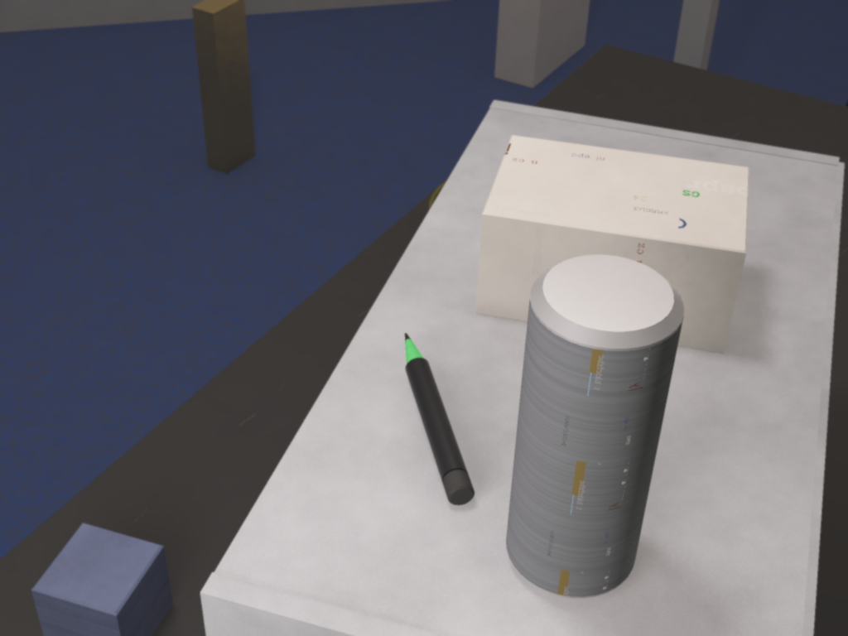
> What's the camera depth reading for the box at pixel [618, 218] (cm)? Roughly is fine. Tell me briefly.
The z-distance from the camera to the box at pixel [618, 218] is 58 cm.
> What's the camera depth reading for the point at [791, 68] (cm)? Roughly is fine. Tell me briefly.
The z-distance from the camera to the point at [791, 68] is 358 cm.
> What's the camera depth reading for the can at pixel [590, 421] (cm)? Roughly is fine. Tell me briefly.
The z-distance from the camera to the can at pixel [590, 421] is 41 cm.
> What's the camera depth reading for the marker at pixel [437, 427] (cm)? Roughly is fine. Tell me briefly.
The z-distance from the camera to the marker at pixel [437, 427] is 53 cm.
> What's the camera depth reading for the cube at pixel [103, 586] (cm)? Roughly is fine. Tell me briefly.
The z-distance from the camera to the cube at pixel [103, 586] is 68 cm.
